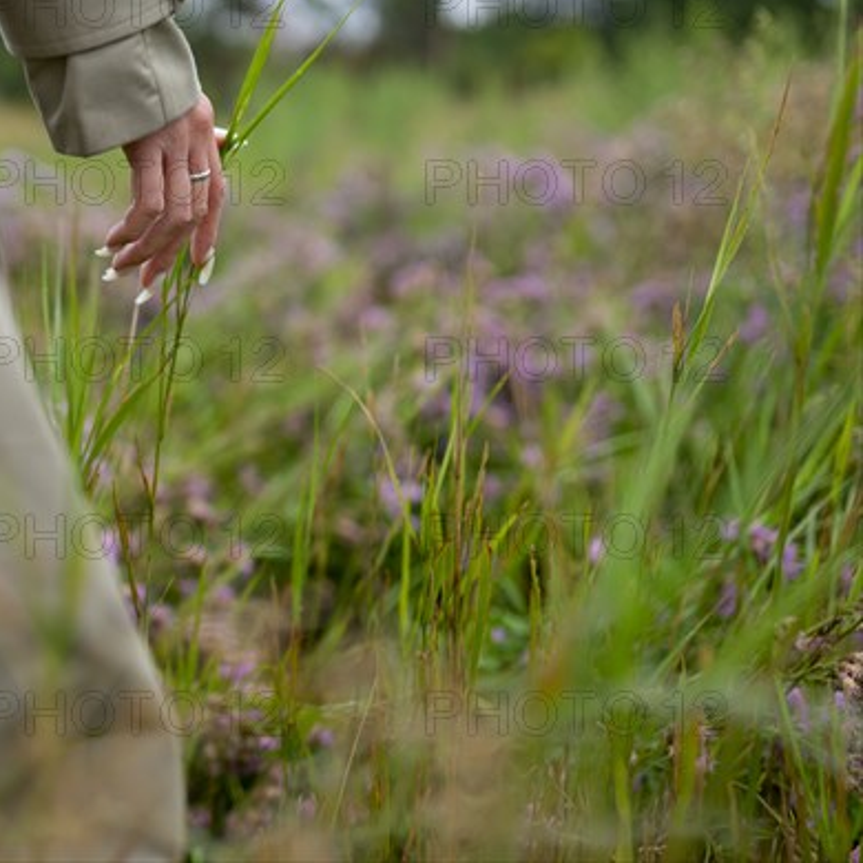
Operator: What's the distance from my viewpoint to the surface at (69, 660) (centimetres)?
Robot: It's roughly 151.1 centimetres from the lens.
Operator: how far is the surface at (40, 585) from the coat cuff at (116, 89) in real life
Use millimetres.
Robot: That's roughly 422 millimetres.
